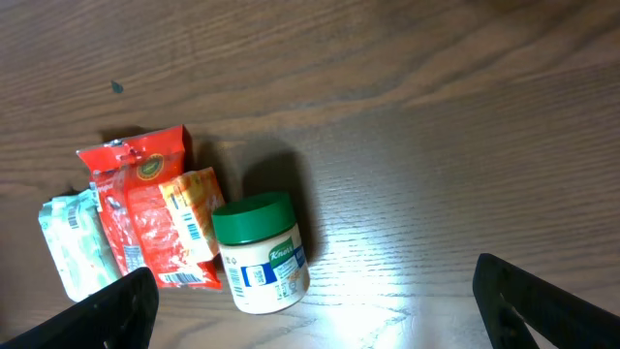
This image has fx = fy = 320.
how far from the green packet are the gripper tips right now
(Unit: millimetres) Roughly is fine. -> 352
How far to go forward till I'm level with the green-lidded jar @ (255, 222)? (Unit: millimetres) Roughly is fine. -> 124
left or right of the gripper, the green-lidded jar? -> left
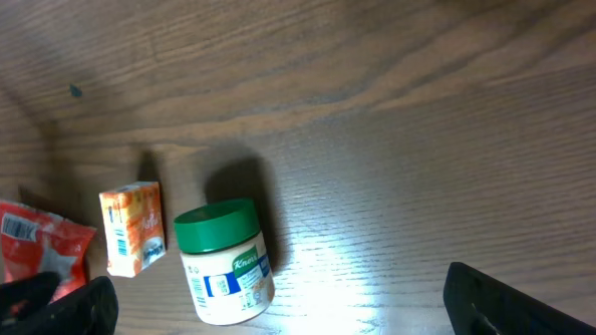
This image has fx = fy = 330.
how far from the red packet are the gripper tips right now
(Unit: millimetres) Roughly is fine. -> 341
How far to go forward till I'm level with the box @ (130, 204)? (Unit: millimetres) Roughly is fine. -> 169
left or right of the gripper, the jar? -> left
